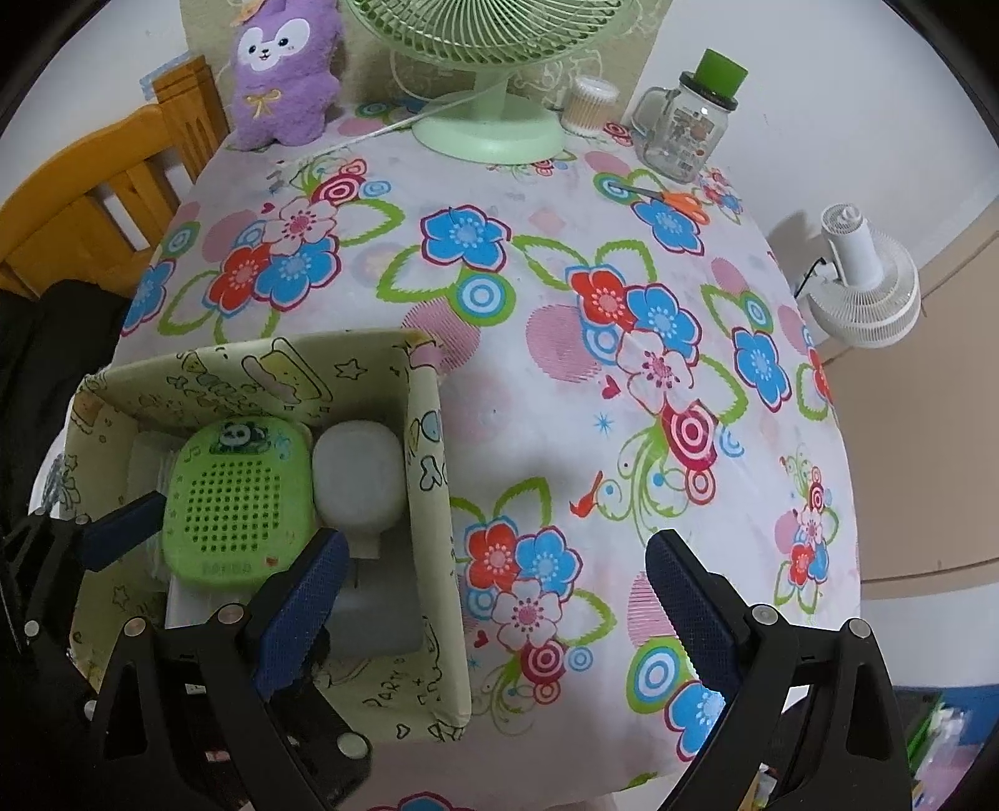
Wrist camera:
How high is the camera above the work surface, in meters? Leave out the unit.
0.222

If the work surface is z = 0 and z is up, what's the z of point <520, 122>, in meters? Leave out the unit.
0.022

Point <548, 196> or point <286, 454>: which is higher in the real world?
point <286, 454>

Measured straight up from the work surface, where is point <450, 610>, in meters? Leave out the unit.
0.094

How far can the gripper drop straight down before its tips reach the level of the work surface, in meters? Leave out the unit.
0.090

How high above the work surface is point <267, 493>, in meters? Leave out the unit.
0.066

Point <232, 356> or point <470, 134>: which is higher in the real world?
point <232, 356>

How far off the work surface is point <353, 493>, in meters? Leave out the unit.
0.054

